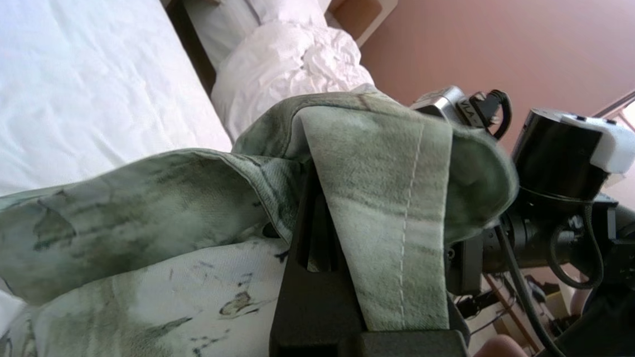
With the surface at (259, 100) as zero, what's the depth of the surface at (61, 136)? Just about -0.583 metres.
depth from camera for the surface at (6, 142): 0.461 metres, roughly.
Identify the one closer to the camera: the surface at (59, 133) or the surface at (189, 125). The closer one is the surface at (59, 133).
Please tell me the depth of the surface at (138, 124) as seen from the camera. It's about 0.630 metres away.
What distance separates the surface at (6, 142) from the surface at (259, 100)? That's roughly 0.700 metres.
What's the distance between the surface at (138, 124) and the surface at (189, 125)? Close to 0.095 metres.
